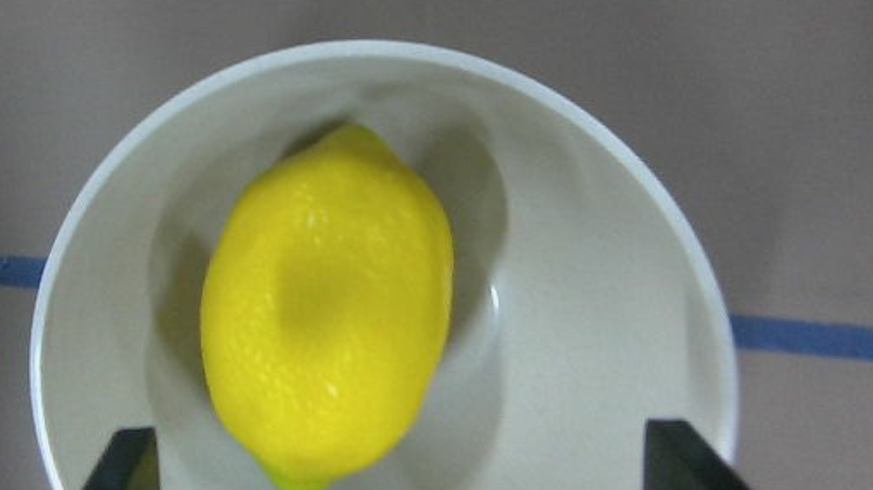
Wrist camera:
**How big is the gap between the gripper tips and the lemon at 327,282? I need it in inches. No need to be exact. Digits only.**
2

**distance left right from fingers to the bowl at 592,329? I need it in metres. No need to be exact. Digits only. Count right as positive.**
0.06

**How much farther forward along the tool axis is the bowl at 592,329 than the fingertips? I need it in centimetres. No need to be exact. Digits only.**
7

